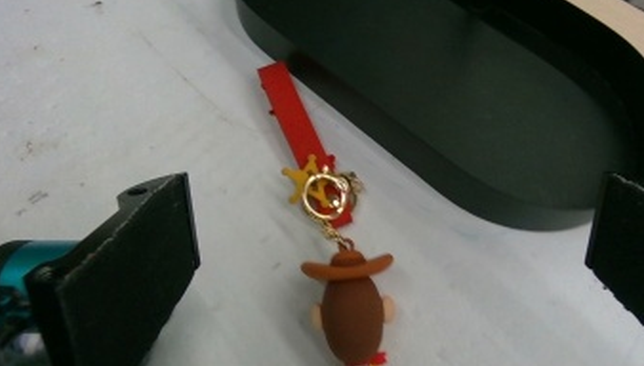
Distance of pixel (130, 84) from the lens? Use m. Depth: 0.250 m.
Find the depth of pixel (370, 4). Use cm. About 29.0 cm.
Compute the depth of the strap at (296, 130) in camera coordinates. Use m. The camera is 0.227 m from the strap at (296, 130).
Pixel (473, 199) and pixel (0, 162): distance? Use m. About 0.246 m apart.
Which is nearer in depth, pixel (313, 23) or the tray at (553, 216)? The tray at (553, 216) sits closer.
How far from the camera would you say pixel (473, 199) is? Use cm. About 20.7 cm from the camera.
